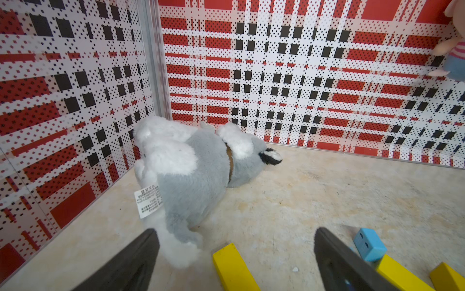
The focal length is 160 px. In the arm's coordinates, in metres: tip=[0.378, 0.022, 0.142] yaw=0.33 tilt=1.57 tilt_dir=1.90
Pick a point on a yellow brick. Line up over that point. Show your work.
Yellow brick: at (391, 270)
Where the gripper would land: below the image
Gap right in the image ≈ 0.202 m
Gap up in the image ≈ 0.053 m
Image right, in the arm's axes = (cos(yaw), sin(yaw)) = (cos(0.33), sin(0.33)) = (0.946, 0.324)
Image up, in the arm's axes = (-sin(yaw), cos(yaw)) = (-0.324, 0.946)
Move = gap right * image right + gap up * image up = 0.202 * (0.946, 0.324) + 0.053 * (-0.324, 0.946) = (0.174, 0.116) m
New position = tip + move = (0.378, 0.022) + (0.174, 0.116) = (0.552, 0.138) m
Length of the move = sqrt(0.174^2 + 0.116^2) = 0.209 m
Lined up before moving (within 0.02 m)? 0.209 >= 0.02, so no
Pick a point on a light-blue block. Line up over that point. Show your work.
Light-blue block: at (372, 249)
Where the gripper would land: below the image
Gap right in the image ≈ 0.186 m
Gap up in the image ≈ 0.071 m
Image right, in the arm's axes = (cos(yaw), sin(yaw)) = (cos(0.33), sin(0.33)) = (0.946, 0.324)
Image up, in the arm's axes = (-sin(yaw), cos(yaw)) = (-0.324, 0.946)
Move = gap right * image right + gap up * image up = 0.186 * (0.946, 0.324) + 0.071 * (-0.324, 0.946) = (0.153, 0.127) m
New position = tip + move = (0.378, 0.022) + (0.153, 0.127) = (0.531, 0.149) m
Length of the move = sqrt(0.153^2 + 0.127^2) = 0.199 m
Lined up before moving (within 0.02 m)? 0.199 >= 0.02, so no
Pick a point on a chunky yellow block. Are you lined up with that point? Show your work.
Chunky yellow block: at (235, 274)
Where the gripper would land: below the image
Gap right in the image ≈ 0.007 m
Gap up in the image ≈ 0.042 m
Image right, in the arm's axes = (cos(yaw), sin(yaw)) = (cos(0.33), sin(0.33)) = (0.946, 0.324)
Image up, in the arm's axes = (-sin(yaw), cos(yaw)) = (-0.324, 0.946)
Move = gap right * image right + gap up * image up = 0.007 * (0.946, 0.324) + 0.042 * (-0.324, 0.946) = (-0.007, 0.042) m
New position = tip + move = (0.378, 0.022) + (-0.007, 0.042) = (0.371, 0.064) m
Length of the move = sqrt((-0.007)^2 + 0.042^2) = 0.043 m
Lined up (within 0.02 m)? 0.043 >= 0.02, so no
